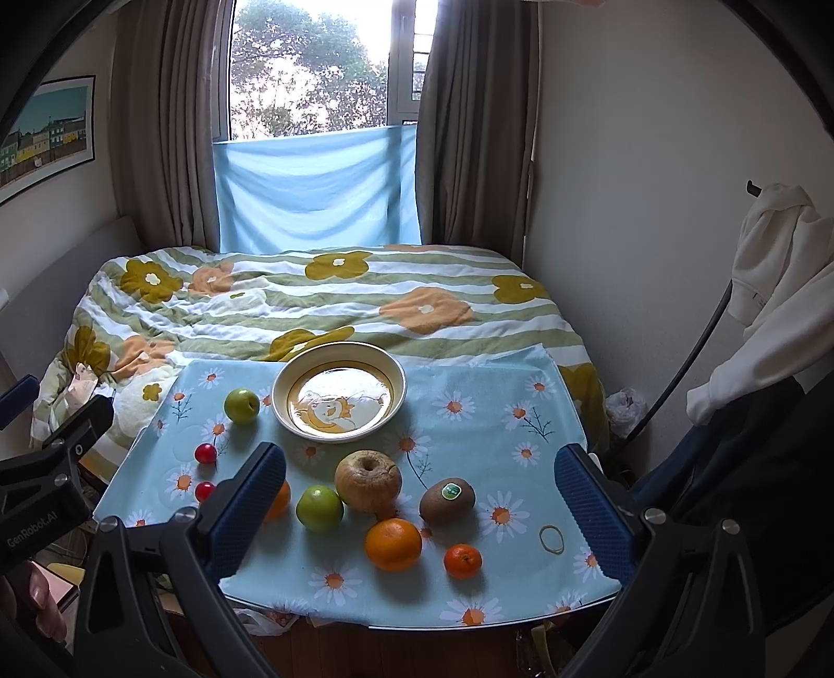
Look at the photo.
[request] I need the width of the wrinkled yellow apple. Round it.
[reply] Edge to edge, the wrinkled yellow apple spans 0.07 metres.
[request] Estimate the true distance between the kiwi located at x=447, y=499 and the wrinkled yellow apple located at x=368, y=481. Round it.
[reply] The direct distance between the kiwi and the wrinkled yellow apple works out to 0.09 metres.
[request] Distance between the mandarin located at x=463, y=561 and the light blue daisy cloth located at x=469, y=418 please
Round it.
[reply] Going straight from the mandarin to the light blue daisy cloth covers 0.22 metres.
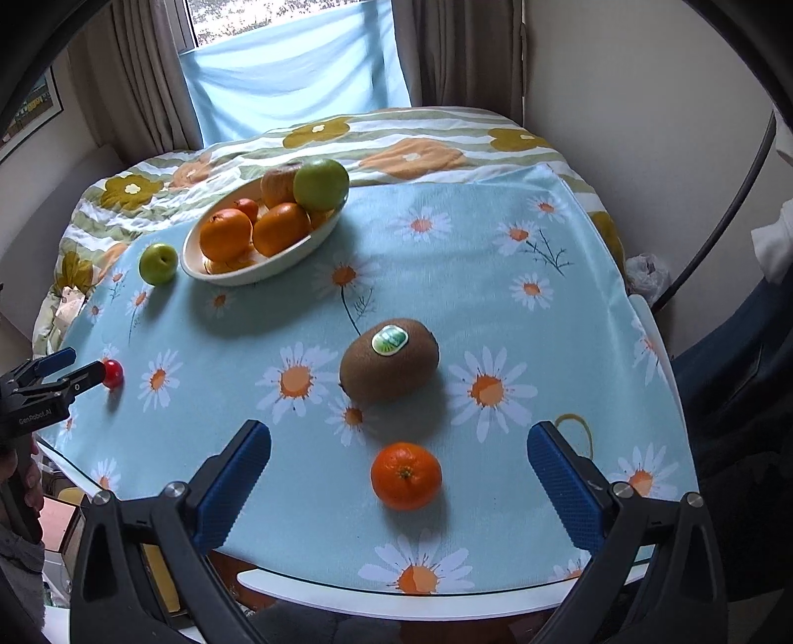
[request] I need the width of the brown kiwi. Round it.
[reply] Edge to edge, the brown kiwi spans 0.05 metres.
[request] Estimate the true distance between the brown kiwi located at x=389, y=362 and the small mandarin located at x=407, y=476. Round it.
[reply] The direct distance between the brown kiwi and the small mandarin works out to 0.06 metres.
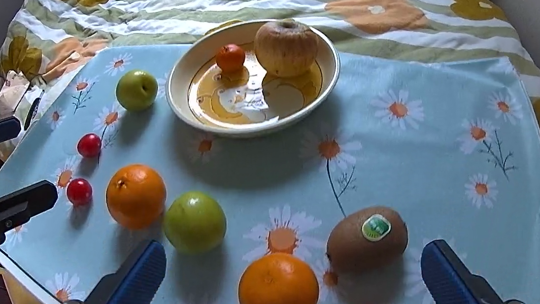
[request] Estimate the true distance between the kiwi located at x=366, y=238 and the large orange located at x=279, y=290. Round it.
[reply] The direct distance between the kiwi and the large orange works out to 0.07 metres.
